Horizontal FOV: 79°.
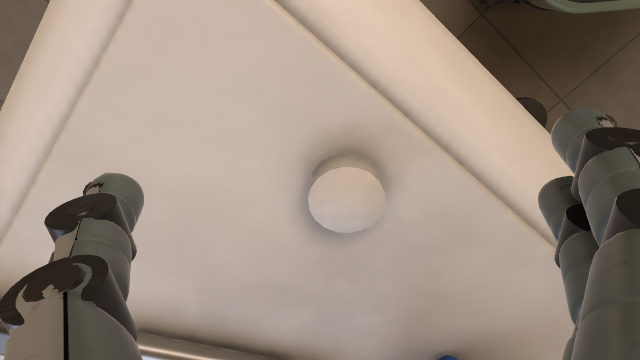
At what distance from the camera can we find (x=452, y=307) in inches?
11.09

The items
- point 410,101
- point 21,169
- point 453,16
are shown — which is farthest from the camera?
point 453,16

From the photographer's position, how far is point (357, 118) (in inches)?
8.47

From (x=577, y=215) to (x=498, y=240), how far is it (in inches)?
6.16

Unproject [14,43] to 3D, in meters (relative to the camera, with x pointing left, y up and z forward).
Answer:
(0.714, 0.319, 0.906)

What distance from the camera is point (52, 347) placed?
0.064 metres

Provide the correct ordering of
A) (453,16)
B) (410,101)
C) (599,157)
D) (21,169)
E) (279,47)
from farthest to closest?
(453,16), (21,169), (410,101), (279,47), (599,157)

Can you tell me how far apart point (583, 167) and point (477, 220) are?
15.5 cm

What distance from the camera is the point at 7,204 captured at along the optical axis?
0.258 metres

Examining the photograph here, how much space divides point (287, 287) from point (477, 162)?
0.153 metres

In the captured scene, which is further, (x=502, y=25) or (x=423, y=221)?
(x=502, y=25)

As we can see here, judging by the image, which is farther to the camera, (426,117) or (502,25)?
(502,25)

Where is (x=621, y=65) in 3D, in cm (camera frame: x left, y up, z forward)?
(-70.1, 26.6, 90.1)

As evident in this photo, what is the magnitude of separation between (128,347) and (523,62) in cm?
102.2

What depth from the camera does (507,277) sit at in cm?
26.7

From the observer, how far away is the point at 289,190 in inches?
9.37

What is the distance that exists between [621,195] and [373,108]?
0.149 m

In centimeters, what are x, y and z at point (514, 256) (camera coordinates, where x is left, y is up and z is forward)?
(-13.0, -5.1, 25.9)

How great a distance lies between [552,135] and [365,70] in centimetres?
11.3

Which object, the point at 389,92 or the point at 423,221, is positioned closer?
the point at 389,92

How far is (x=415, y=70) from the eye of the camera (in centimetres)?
21.4

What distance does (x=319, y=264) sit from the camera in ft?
0.870

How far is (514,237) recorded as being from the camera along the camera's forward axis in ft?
0.824
